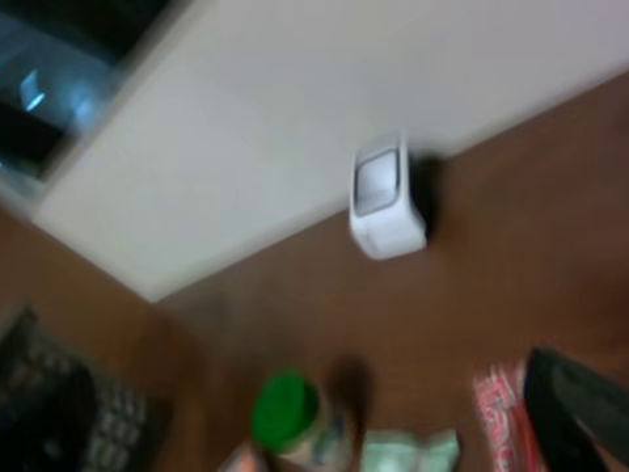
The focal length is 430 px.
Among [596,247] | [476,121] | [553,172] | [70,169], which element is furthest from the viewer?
[70,169]

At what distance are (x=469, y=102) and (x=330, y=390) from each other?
1.253 ft

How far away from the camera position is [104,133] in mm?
710

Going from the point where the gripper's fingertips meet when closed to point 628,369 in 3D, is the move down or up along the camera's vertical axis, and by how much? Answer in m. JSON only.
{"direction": "down", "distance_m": 0.054}

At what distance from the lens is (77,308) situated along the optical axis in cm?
95.1

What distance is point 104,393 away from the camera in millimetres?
578

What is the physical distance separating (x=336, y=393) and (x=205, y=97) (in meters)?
0.443

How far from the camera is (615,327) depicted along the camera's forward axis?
0.309 meters

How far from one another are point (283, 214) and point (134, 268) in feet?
1.505

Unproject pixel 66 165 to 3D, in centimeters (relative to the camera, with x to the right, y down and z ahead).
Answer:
(-47.6, -13.4, 79.4)

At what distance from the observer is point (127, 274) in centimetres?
101.8

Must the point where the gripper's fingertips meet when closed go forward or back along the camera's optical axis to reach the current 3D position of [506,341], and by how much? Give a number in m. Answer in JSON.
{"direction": "forward", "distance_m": 0.263}

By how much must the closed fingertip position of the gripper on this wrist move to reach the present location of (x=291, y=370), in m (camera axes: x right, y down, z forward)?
(-0.025, 0.128, 0.420)

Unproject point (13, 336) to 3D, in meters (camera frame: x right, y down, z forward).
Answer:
(-0.363, 0.121, 0.498)

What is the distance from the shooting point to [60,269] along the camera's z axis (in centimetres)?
94.6

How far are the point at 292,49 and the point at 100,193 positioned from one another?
0.521 metres

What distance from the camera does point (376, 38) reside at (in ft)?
1.640

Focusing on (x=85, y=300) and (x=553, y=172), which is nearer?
(x=553, y=172)

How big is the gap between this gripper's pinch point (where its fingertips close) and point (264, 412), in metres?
0.305

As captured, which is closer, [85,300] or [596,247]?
[596,247]

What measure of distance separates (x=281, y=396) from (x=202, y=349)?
364 millimetres

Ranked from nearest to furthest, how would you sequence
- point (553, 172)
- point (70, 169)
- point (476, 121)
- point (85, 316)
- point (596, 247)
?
point (596, 247) < point (553, 172) < point (476, 121) < point (70, 169) < point (85, 316)

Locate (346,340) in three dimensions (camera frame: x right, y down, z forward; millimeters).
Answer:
(36, 118, 484)

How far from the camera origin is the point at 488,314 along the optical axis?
15.17 inches

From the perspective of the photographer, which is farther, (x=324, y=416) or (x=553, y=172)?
(x=553, y=172)

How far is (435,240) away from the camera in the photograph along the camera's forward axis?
0.487 metres

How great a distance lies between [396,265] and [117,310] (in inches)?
30.71
